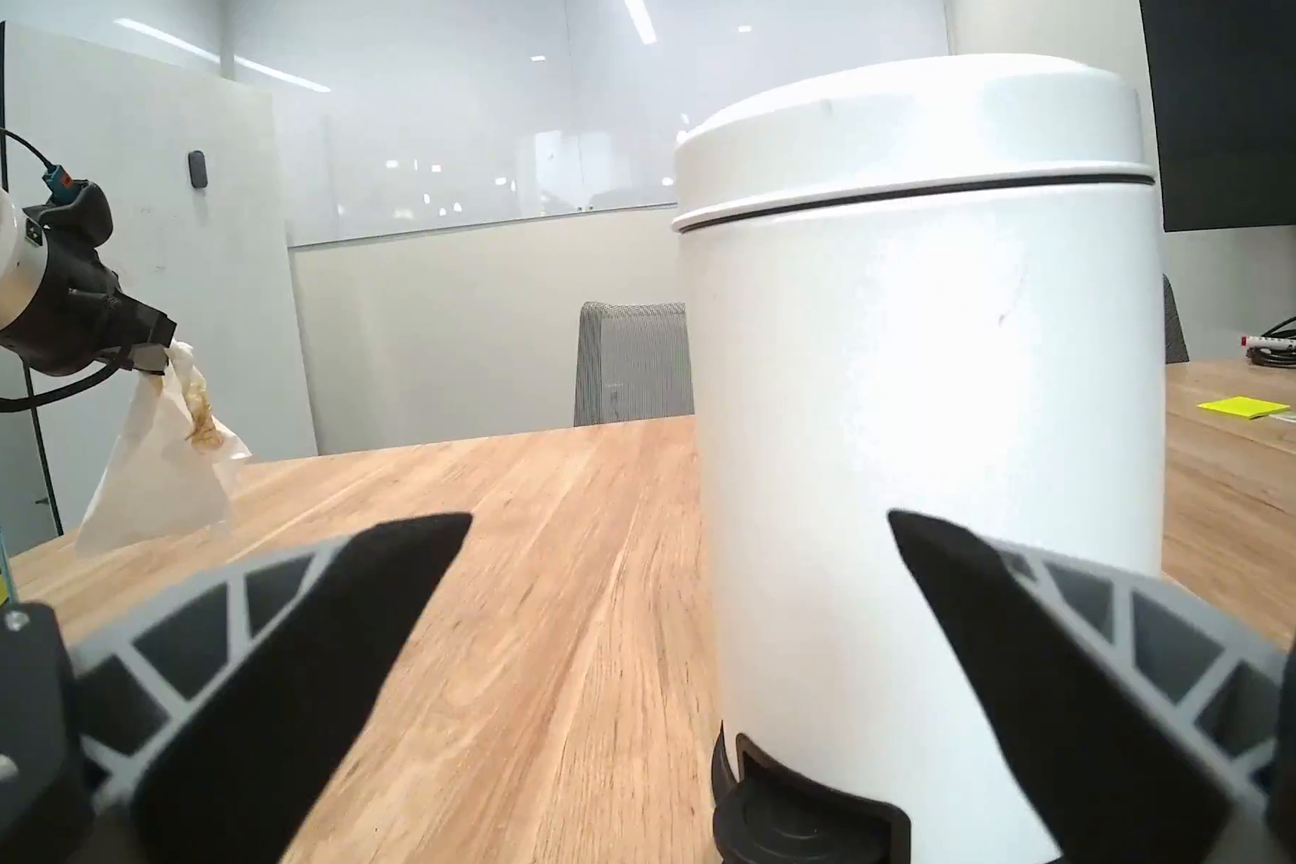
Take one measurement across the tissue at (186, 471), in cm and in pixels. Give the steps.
Real size ≈ 8.9 cm
Opposite edges: (116, 442), (232, 490)
Size in pixels = √((232 - 116)² + (490 - 442)²) = 126 px
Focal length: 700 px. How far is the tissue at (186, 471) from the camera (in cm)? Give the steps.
Distance = focal length · real size / size in pixels = 700 · 8.9 / 126 = 49.4 cm
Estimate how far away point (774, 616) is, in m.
0.216
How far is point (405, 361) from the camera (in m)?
2.895
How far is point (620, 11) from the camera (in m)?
2.720
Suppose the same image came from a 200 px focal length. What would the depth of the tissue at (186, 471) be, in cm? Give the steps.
Distance = focal length · real size / size in pixels = 200 · 8.9 / 126 = 14.1 cm
